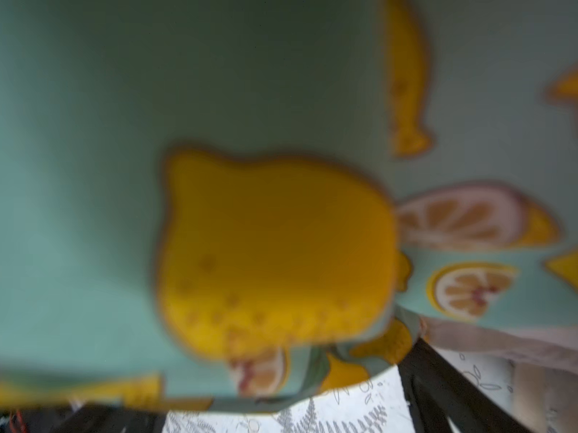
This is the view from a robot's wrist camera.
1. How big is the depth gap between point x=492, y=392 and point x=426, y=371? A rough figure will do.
Roughly 2 in.
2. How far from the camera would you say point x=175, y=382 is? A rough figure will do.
About 2 in from the camera.
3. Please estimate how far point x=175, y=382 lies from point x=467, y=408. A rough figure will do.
They're about 3 in apart.
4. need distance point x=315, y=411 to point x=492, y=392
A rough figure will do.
My estimate is 4 in.
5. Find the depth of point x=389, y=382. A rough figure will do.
Roughly 6 in.
